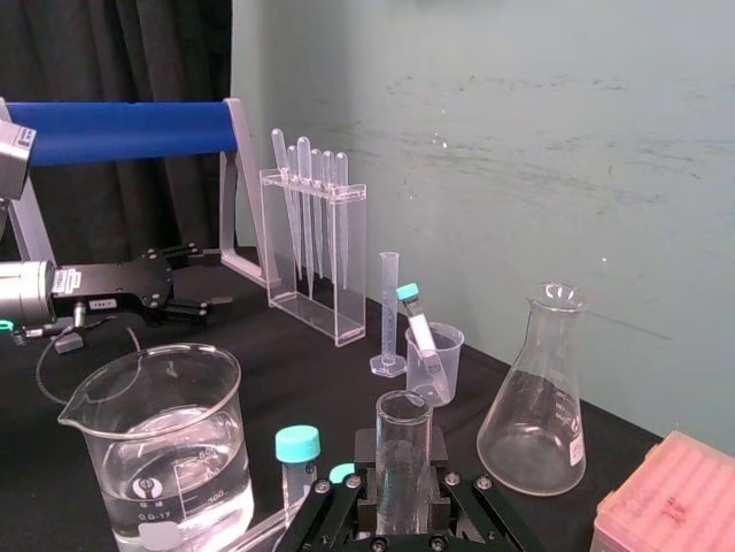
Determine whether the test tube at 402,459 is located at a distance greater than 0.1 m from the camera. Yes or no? yes
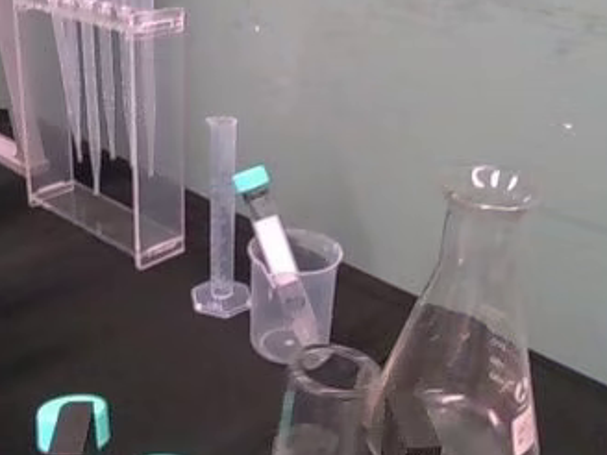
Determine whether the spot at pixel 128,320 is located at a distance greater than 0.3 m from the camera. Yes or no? yes
